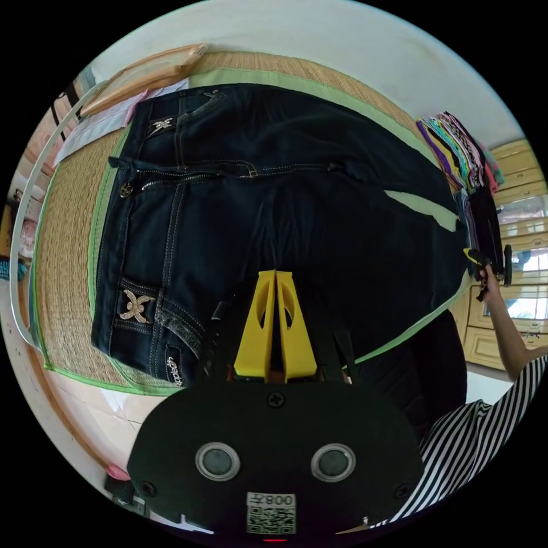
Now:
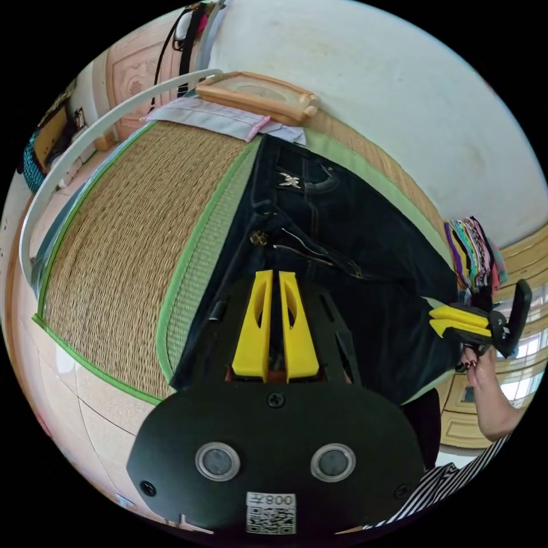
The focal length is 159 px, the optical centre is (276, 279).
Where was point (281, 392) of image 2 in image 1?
on the gripper
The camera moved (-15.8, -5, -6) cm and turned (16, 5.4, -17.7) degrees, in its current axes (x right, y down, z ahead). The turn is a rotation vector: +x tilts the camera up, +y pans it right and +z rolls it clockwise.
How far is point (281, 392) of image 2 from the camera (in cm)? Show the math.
Match in image 1: it moves with the camera, so can't triangulate
Depth ≈ 4.9 cm
